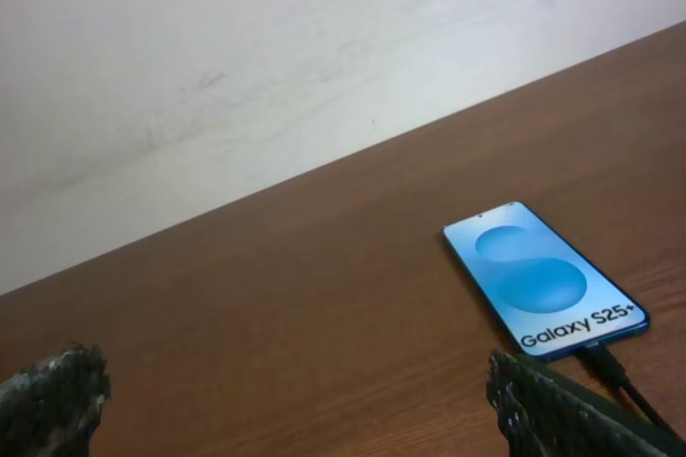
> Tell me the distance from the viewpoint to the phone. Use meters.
0.275 meters
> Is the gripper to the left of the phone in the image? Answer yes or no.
yes
